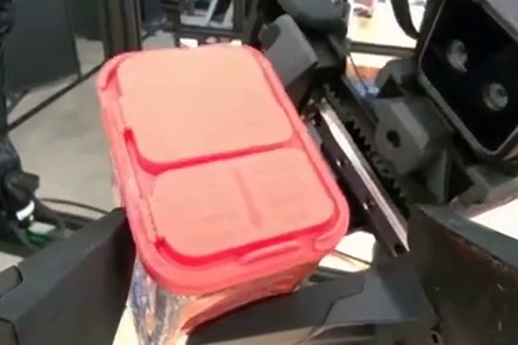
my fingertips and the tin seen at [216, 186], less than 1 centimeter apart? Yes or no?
no
